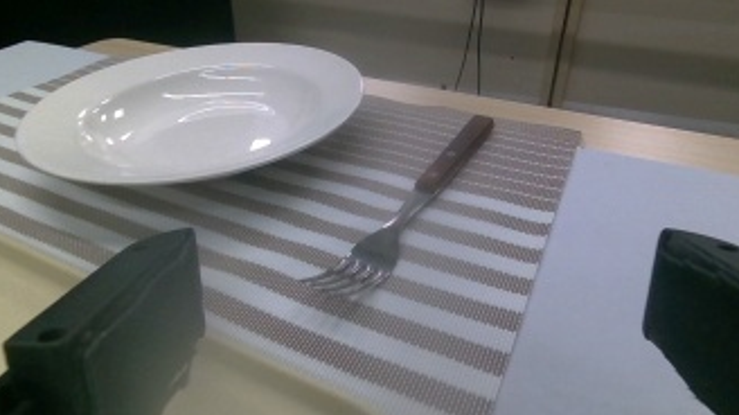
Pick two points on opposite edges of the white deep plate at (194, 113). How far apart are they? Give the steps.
Actual span ≈ 20.1 cm
Edge pixels: (16, 139), (362, 89)
Span in pixels = √((362 - 16)² + (139 - 89)²) = 350 px
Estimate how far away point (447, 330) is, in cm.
20.0
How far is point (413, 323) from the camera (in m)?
0.203
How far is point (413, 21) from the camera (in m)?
1.417
